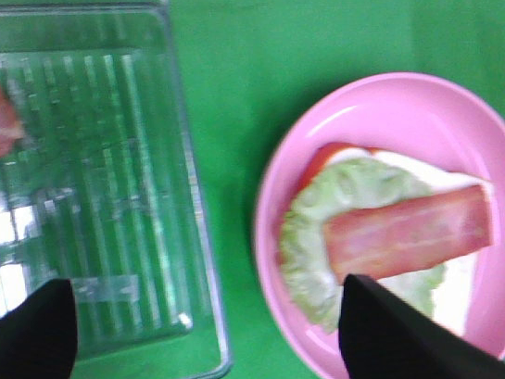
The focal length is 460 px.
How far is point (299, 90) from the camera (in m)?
0.294
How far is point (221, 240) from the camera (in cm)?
27.8
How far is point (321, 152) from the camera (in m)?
0.284
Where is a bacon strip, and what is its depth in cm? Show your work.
Position in the image: (413, 234)
Edges: (401, 201), (415, 270)
Span in the image = √((415 − 401)² + (270 − 201)²) = 70 px
Actual span ≈ 4.5 cm
Depth = focal length × actual span / span in the image = 460 × 4.5 / 70 = 29.6 cm
